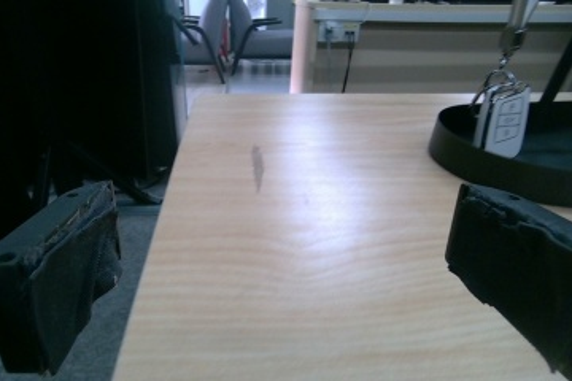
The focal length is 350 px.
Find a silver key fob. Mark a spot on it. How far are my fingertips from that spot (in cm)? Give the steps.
Where the fingertips would meet: at (279, 210), depth ≈ 11.2 cm
Silver key fob: at (504, 110), depth ≈ 29.1 cm
Ahead = object depth - fingertip depth = 29.1 - 11.2 = 17.9 cm
Right of the fingertips ≈ 21.0 cm
Down from the fingertips ≈ -7.5 cm
Distance = sqrt(ahead^2 + right^2 + down^2) = sqrt(17.9^2 + 21.0^2 + (-7.5)^2) = 28.6 cm
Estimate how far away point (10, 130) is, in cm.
103.8
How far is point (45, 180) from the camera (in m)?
1.176
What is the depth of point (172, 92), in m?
1.405
